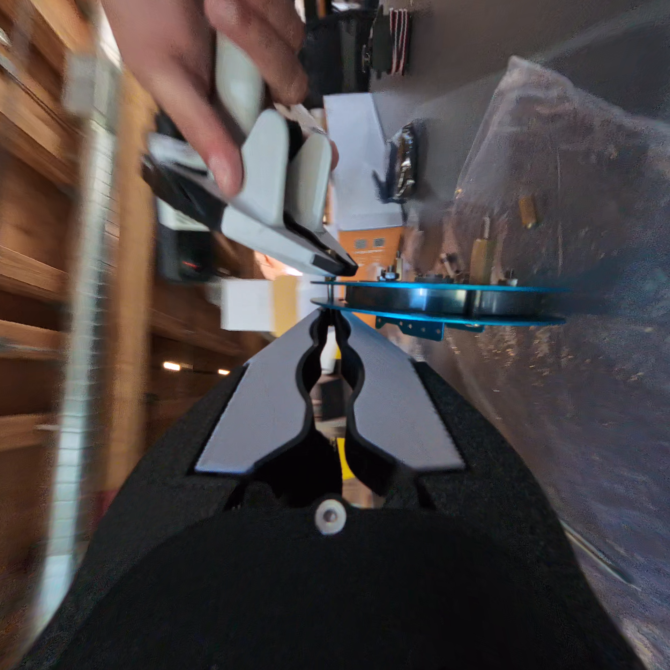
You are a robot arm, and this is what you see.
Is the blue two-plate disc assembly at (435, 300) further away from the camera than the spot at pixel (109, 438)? No
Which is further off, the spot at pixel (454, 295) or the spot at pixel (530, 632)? spot at pixel (454, 295)
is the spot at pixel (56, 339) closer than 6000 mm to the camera Yes
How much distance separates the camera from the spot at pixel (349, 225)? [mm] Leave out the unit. 365
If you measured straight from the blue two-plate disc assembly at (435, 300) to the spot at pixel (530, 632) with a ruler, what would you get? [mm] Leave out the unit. 79
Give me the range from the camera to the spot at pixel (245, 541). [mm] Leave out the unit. 48
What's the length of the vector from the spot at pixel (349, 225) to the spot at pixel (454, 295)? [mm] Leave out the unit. 286
